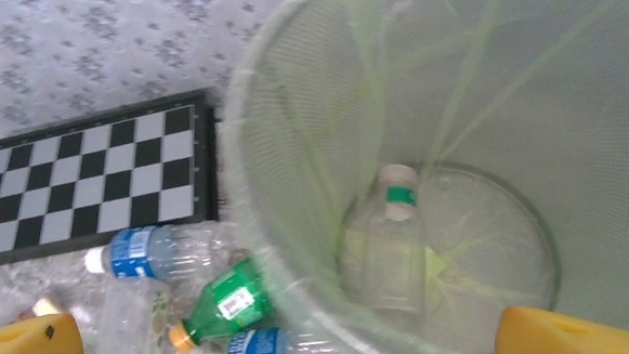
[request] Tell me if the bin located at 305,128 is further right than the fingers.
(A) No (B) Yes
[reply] B
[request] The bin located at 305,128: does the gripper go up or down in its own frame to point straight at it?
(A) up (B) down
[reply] B
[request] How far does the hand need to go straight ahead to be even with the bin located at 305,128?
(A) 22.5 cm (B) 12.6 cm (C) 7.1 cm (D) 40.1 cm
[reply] A
